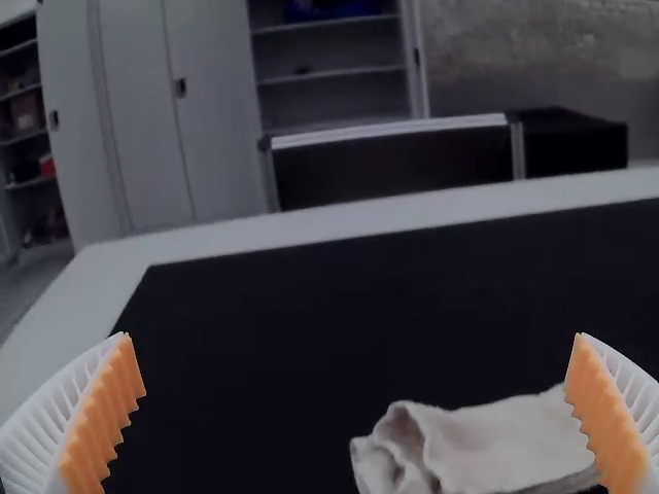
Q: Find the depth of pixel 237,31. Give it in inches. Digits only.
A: 122.0
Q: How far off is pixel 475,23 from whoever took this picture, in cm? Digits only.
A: 367.5
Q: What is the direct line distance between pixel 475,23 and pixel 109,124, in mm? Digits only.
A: 2603
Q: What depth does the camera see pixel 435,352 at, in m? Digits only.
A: 0.540
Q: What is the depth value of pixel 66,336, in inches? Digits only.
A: 26.2
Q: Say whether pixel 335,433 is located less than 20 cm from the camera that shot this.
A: Nope.
